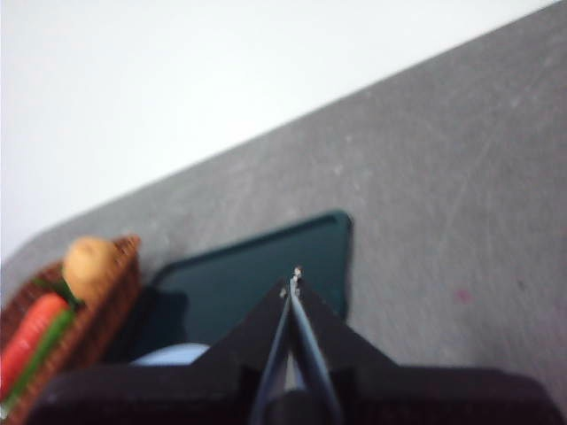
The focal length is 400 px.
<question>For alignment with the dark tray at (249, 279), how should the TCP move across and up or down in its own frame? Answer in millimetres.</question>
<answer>Left by 42 millimetres and down by 138 millimetres.</answer>
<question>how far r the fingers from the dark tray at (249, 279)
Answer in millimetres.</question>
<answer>286 millimetres.</answer>
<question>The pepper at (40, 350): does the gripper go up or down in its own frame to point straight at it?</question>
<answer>Down.</answer>
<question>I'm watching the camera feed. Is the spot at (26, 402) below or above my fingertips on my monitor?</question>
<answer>Below.</answer>
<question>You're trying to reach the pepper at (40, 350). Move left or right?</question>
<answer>Left.</answer>
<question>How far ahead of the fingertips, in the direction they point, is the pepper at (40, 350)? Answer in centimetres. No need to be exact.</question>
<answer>25 centimetres.</answer>
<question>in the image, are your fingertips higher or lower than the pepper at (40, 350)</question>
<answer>Higher.</answer>
